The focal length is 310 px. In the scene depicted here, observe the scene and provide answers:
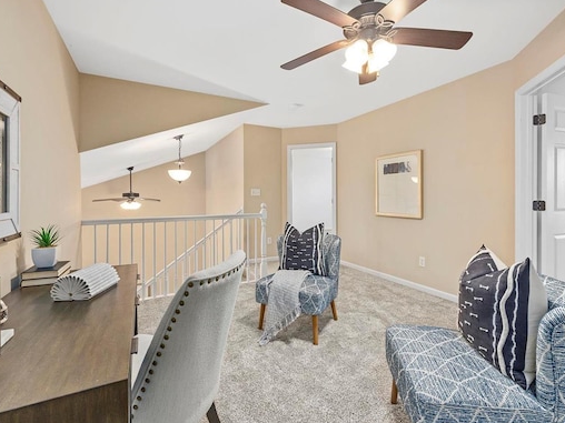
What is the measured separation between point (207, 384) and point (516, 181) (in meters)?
2.88

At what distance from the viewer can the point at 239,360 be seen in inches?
83.2

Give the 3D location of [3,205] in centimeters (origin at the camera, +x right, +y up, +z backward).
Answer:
(-120, 2, -134)

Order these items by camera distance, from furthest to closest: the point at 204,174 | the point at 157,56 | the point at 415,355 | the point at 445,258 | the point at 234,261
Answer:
the point at 204,174
the point at 445,258
the point at 157,56
the point at 415,355
the point at 234,261

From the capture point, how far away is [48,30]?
6.32 ft

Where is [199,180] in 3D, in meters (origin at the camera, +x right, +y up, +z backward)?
(-1.77, 0.67, -6.59)

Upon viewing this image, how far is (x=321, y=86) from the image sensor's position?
3.25 metres

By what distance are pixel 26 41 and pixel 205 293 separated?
1.69m

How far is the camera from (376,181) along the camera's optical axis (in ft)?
13.6

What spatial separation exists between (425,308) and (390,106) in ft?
8.13

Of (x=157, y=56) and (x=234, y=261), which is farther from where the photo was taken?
(x=157, y=56)

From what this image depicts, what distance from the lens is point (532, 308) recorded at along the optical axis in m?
1.16

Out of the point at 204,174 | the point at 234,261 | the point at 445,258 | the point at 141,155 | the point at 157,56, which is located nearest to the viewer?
the point at 234,261

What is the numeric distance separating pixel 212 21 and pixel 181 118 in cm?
142

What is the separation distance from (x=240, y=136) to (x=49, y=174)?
325 cm

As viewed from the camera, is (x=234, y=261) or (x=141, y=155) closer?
(x=234, y=261)

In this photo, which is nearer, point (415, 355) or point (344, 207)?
point (415, 355)

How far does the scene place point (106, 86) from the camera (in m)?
2.94

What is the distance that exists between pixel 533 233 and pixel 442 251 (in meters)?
0.88

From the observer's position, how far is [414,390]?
1205 mm

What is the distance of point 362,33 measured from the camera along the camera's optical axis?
1.71m

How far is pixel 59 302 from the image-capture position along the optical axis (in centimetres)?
128

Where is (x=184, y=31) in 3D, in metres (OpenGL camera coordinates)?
(-0.69, 1.28, -2.16)
